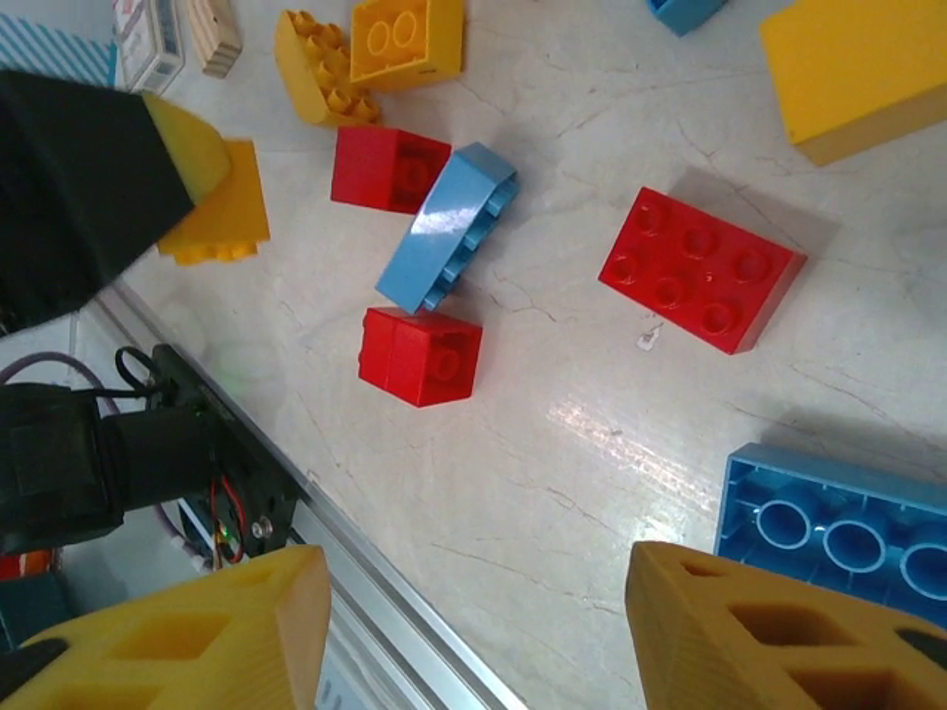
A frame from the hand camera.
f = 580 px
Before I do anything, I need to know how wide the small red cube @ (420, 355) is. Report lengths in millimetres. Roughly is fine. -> 49
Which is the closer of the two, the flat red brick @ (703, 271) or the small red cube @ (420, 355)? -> flat red brick
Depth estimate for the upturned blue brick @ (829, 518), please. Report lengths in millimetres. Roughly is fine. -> 148
